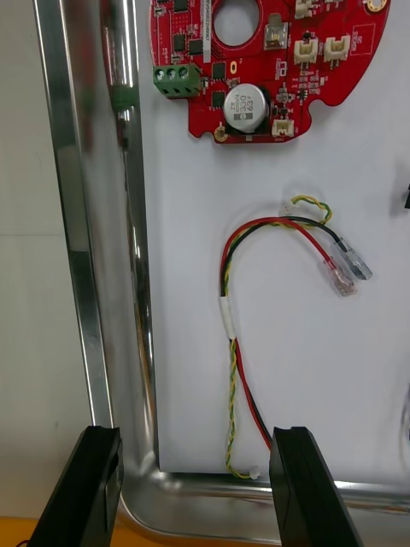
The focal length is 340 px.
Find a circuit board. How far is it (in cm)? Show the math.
Location: (272, 84)
Edge pixels: (154, 71), (364, 71)
Apparent size = 364 − 154 = 210 px
True size ≈ 8.0 cm
Distance = focal length × true size / apparent size = 340 × 8.0 / 210 = 13.0 cm
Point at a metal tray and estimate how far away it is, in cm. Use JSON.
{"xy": [102, 198], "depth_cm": 14.5}
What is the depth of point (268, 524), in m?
0.19
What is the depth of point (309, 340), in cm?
17.4
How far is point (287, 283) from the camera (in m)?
0.17
